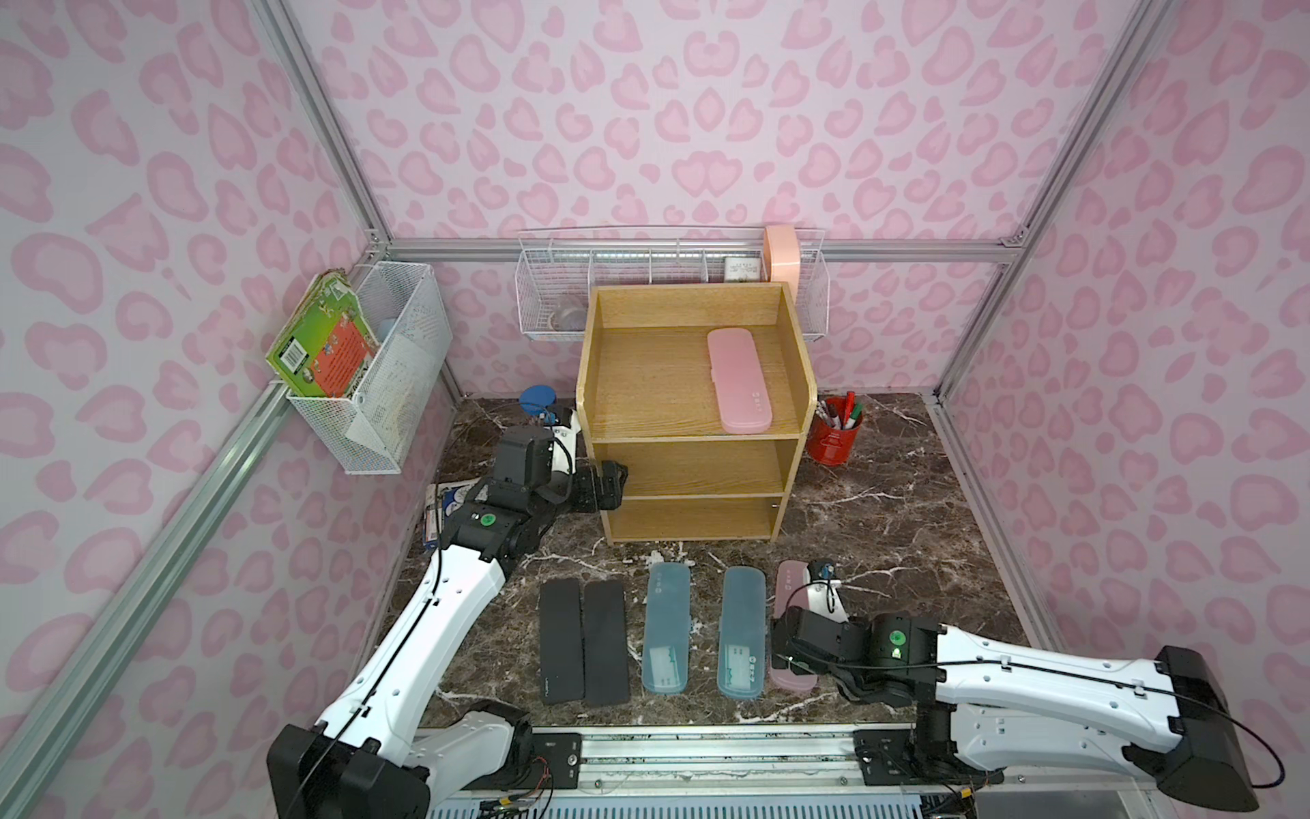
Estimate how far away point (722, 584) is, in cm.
92.0
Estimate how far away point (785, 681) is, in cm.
80.7
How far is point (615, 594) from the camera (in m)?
0.91
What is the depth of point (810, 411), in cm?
69.6
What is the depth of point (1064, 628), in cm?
91.3
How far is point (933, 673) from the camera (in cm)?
49.7
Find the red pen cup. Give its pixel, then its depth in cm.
(830, 439), 105.8 cm
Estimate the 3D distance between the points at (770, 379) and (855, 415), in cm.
32.7
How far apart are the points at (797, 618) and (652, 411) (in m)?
0.35
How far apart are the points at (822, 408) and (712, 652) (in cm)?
49.3
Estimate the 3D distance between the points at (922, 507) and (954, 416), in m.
0.34
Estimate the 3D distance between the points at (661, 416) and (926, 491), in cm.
63.4
